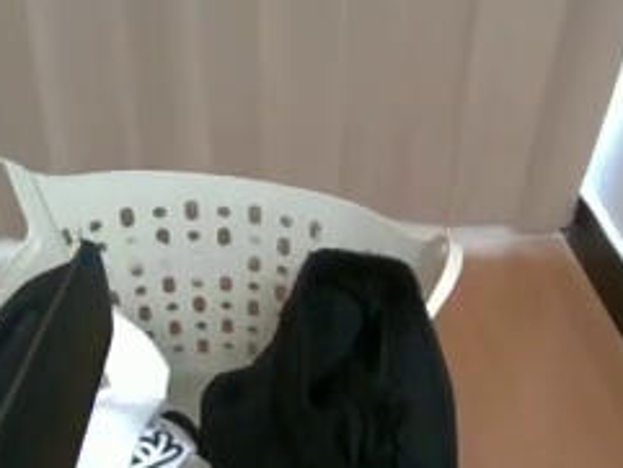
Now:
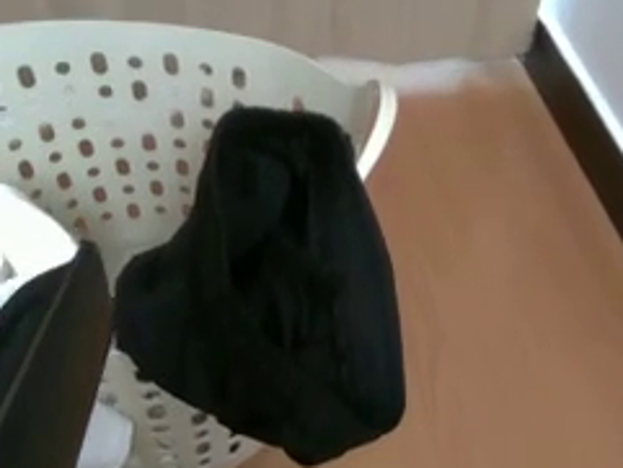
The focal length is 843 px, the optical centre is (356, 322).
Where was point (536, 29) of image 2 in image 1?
[578, 206]
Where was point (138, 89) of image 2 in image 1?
[223, 235]
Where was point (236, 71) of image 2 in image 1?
[313, 224]
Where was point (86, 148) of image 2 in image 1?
[169, 285]
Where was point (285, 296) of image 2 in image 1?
[355, 418]
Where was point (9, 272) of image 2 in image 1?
[103, 383]
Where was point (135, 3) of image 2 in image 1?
[221, 163]
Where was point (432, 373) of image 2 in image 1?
out of view
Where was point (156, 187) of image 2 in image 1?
[227, 325]
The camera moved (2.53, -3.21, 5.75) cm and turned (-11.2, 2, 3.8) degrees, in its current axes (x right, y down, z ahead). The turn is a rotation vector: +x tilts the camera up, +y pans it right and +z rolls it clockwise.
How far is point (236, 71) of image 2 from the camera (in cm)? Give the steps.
Same point in image 1: (313, 224)
Lens distortion: small
Without the rotation = (313, 224) rotated by (11.2, -2, -3.8) degrees = (269, 55)
Shift in x = 269 - 236 = 33 px
Pixels from centre = 269 - 356 = -87 px
Depth = (focal length * move right - pixels from centre * move ahead) / shift = (843 * 2.53 - (-87) * 5.75) / 33 = (2132.79 - (-500.25)) / 33 = 2633.04 / 33 = 79.8 cm
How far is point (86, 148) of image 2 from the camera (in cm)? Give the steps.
Same point in image 1: (169, 285)
Lens distortion: small
Without the rotation = (169, 285) rotated by (11.2, -2, -3.8) degrees = (125, 129)
Shift in x = 125 - 86 = 39 px
Pixels from centre = 125 - 356 = -231 px
Depth = (focal length * move right - pixels from centre * move ahead) / shift = (843 * 2.53 - (-231) * 5.75) / 39 = (2132.79 - (-1328.25)) / 39 = 3461.04 / 39 = 88.7 cm
